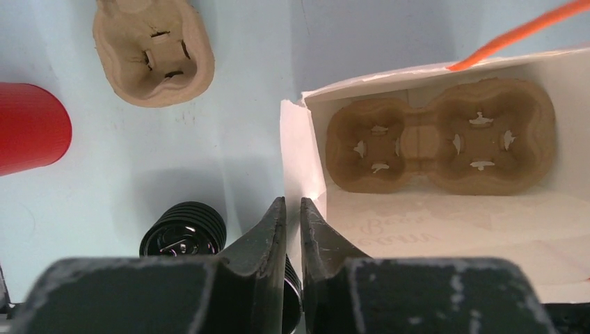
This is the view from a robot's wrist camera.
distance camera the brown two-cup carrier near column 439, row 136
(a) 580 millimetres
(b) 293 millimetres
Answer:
b
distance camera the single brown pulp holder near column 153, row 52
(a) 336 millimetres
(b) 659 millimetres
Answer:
a
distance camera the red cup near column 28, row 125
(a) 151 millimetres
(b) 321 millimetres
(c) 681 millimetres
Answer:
b
